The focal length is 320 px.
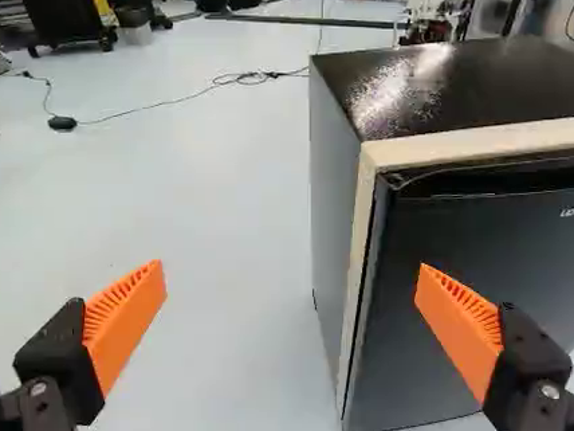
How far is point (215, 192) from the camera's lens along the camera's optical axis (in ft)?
5.34

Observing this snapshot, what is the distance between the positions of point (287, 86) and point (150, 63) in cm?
171.8

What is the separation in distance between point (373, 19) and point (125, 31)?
10.833 ft

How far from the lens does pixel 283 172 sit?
1.73 metres

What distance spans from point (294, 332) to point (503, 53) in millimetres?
912

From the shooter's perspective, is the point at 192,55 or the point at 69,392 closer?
the point at 69,392

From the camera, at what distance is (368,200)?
0.37 meters

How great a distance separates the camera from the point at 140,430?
2.882 ft

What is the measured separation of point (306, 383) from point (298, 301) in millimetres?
268

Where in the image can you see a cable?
(188, 100)

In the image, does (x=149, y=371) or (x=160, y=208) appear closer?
(x=149, y=371)

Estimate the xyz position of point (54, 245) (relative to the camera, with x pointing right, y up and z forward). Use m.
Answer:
(-1.013, -0.126, 1.418)

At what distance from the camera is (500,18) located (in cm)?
280.5

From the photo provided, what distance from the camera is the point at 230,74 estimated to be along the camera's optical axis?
2973 millimetres

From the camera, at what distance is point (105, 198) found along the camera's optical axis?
5.399ft

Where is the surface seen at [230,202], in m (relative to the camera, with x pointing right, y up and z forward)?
(-0.277, 0.067, 1.563)

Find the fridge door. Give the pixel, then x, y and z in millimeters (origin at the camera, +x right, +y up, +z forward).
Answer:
[508,292], at (311, -107, 448)

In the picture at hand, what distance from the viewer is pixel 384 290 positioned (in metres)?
0.41

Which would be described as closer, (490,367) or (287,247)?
(490,367)
